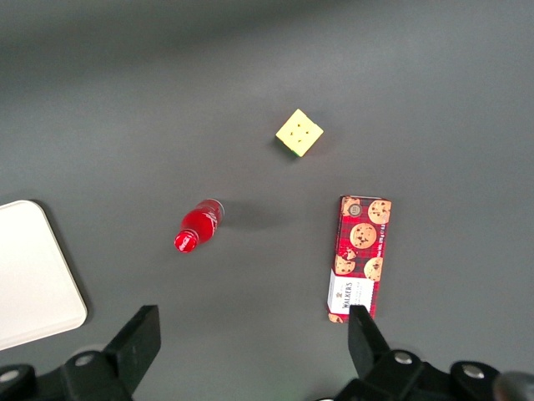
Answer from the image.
left or right for the bottle at (198, 228) Answer: left
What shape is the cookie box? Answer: It is a long rectangular box.
Distance of the bottle at (198, 228) from the lens? No need to be exact. Say it as you would aloud. Answer: forty-six centimetres
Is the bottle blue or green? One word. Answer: Red
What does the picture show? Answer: A grey surface holds a small red bottle, a yellow block with holes, a red cookie box and a white flat object, with black gripper fingers at the bottom edge.
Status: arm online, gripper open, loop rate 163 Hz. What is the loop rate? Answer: 163 Hz
